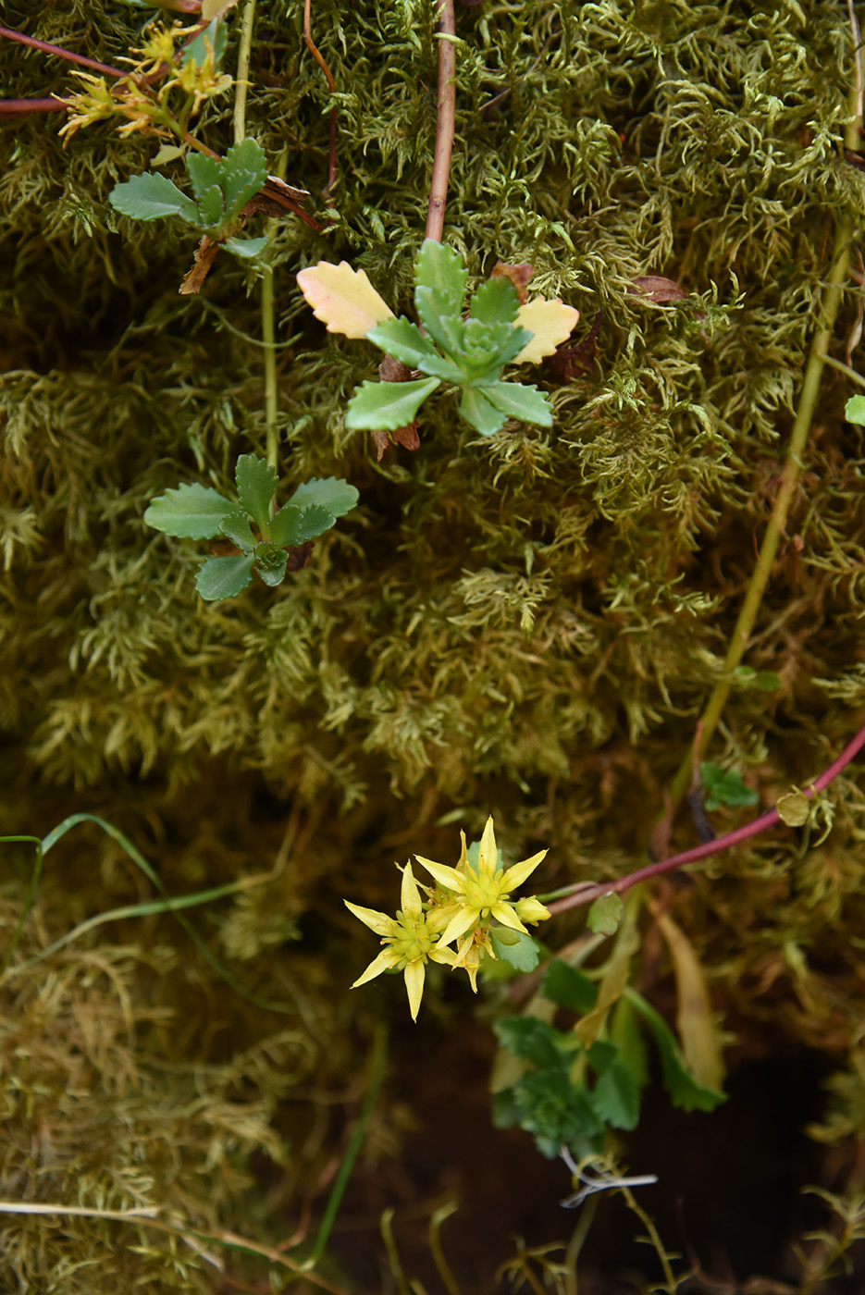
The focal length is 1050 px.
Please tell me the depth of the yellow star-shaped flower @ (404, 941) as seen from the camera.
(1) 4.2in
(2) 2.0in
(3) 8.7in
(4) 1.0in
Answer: (1) 4.2in
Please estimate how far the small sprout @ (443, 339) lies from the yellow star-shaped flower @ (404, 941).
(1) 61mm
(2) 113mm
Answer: (1) 61mm
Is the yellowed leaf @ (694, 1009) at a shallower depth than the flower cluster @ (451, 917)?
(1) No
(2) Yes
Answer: (1) No
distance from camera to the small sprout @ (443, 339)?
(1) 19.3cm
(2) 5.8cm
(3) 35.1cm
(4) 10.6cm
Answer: (4) 10.6cm
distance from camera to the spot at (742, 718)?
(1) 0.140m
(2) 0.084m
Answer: (1) 0.140m
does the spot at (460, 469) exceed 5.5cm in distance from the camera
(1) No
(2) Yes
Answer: (2) Yes
